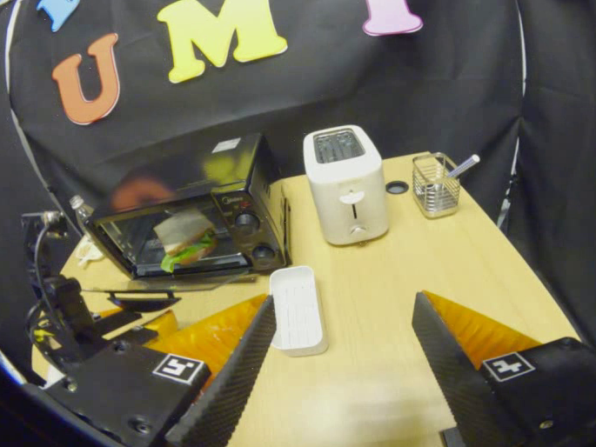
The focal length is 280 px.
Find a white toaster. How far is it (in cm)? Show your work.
Position in the image: (343, 161)
Edge pixels: (312, 192), (383, 176)
Size in pixels = √((383 - 312)² + (192 - 176)²) = 73 px
Physical size ≈ 11.7 cm
Depth = focal length × physical size / size in pixels = 280 × 11.7 / 73 = 44.9 cm
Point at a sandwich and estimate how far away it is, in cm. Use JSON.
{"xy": [184, 230], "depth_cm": 46.2}
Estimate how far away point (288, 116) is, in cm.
75.7
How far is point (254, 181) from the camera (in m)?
0.397
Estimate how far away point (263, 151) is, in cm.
51.1
